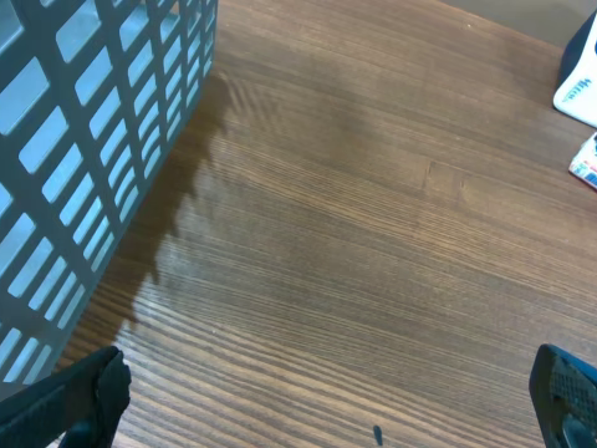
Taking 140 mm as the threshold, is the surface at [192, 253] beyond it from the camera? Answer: yes
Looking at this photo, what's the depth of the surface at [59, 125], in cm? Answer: 16.1 cm
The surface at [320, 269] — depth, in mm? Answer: 329 mm
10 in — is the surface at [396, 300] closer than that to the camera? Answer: no
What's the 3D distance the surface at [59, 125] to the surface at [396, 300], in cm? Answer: 25.7 cm
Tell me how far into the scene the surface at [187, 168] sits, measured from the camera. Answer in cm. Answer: 35.6 cm
